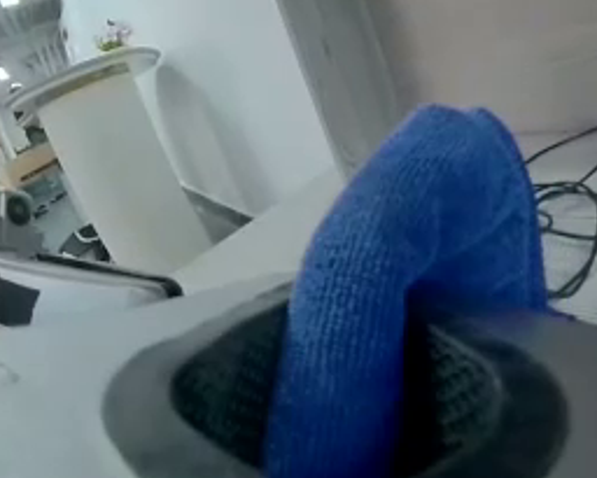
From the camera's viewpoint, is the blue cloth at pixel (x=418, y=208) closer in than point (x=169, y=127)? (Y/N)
Y
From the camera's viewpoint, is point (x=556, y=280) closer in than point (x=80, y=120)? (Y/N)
Y
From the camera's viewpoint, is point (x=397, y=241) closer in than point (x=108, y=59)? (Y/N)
Y
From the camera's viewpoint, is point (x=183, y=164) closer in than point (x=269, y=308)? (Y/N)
N
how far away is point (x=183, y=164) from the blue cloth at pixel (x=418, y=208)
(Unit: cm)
179
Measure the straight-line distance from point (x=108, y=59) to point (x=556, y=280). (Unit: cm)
96
